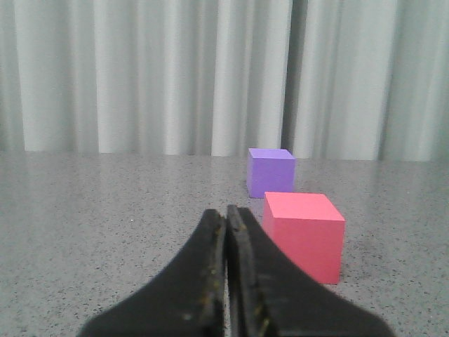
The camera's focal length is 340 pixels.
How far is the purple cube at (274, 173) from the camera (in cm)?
48.5
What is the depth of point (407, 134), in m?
0.763
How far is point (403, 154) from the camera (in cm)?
77.1
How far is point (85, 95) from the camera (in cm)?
68.9
